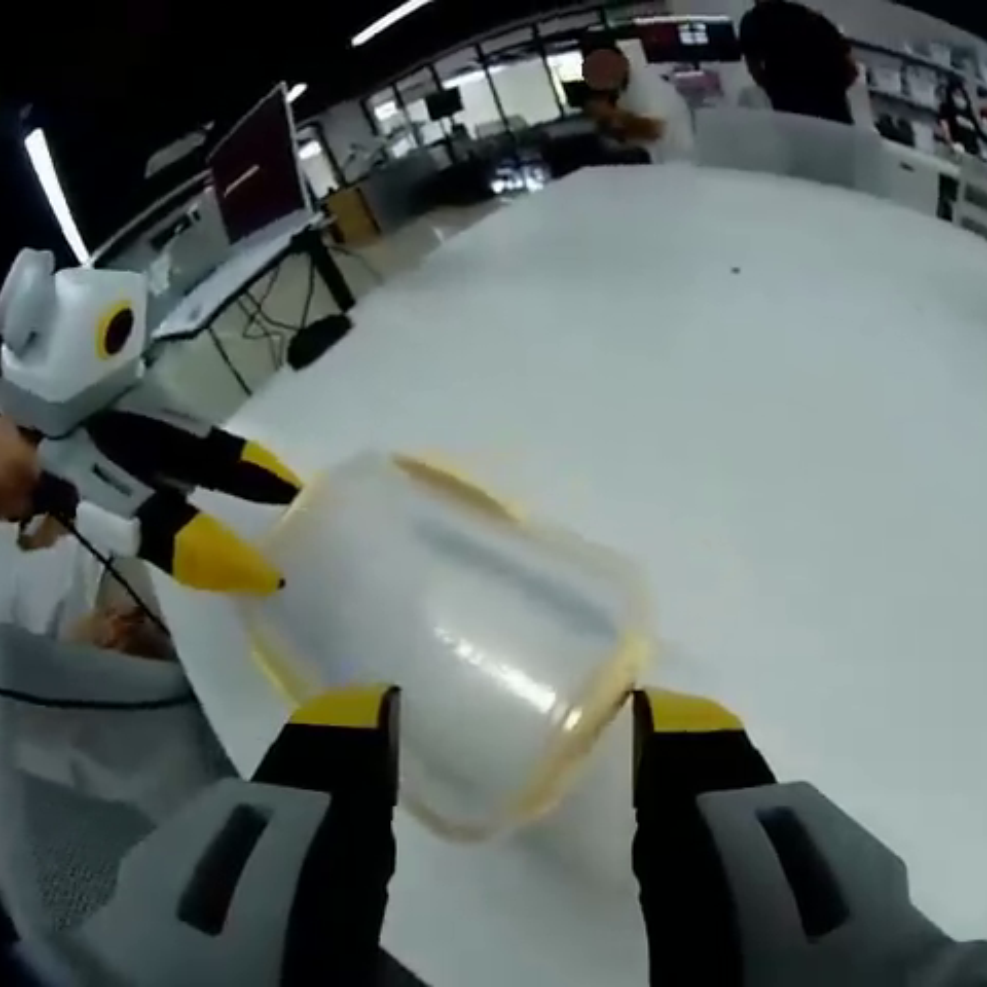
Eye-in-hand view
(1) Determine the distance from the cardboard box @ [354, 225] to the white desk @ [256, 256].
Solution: ~182.1 inches
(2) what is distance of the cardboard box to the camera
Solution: ~157.4 inches
